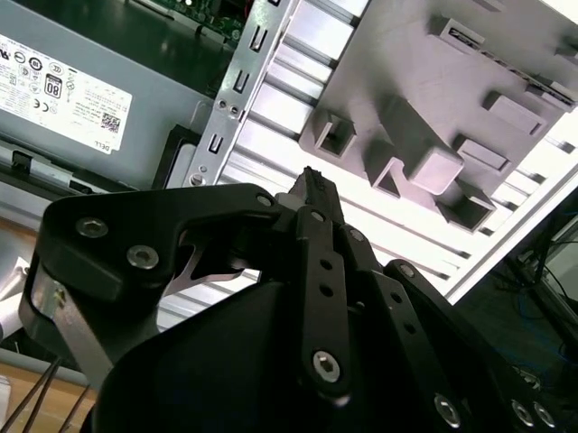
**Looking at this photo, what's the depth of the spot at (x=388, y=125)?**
about 330 millimeters

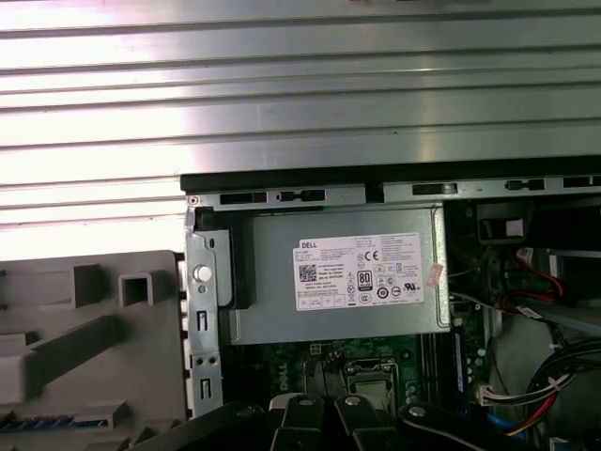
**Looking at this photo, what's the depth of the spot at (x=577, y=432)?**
about 368 millimeters

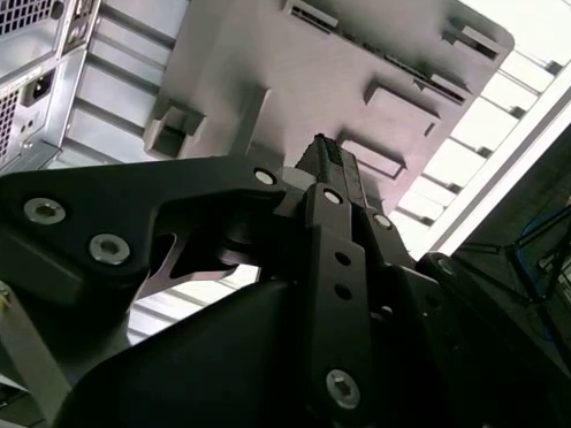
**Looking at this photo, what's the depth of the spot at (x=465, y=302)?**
about 105 millimeters

